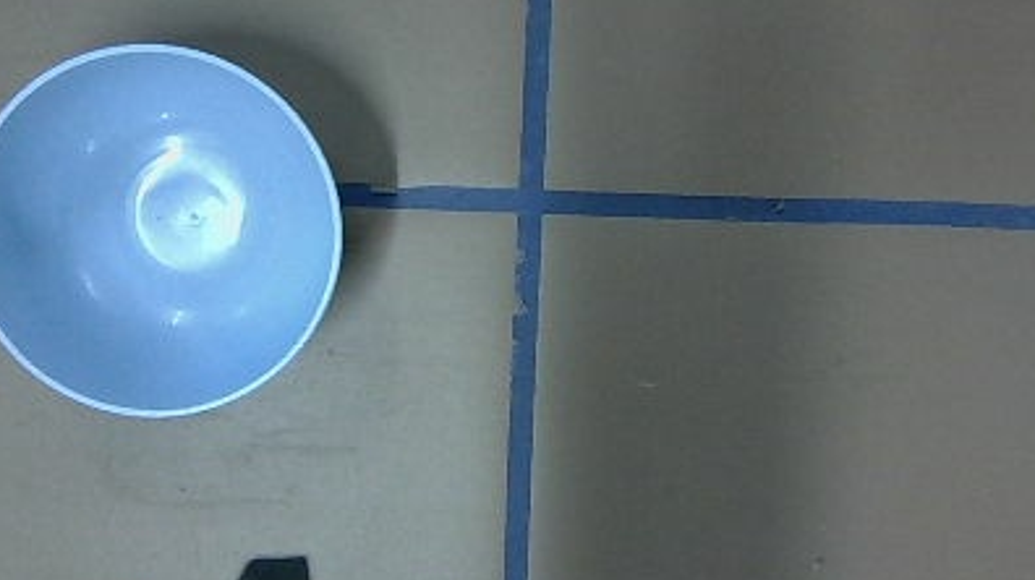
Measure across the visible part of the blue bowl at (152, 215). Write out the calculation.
Physical size ≈ 13.7 cm
Opposite edges: (151, 45), (151, 416)
Apparent size = 416 − 45 = 371 px
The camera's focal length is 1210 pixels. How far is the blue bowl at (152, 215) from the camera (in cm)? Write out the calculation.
Distance from the camera = focal length × physical size ÷ apparent size = 1210 × 13.7 ÷ 371 = 44.7 cm
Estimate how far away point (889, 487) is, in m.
0.51
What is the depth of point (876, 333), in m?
0.50
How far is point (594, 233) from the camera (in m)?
0.50
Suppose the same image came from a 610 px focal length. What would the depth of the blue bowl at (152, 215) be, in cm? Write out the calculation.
Distance from the camera = focal length × physical size ÷ apparent size = 610 × 13.7 ÷ 371 = 22.5 cm
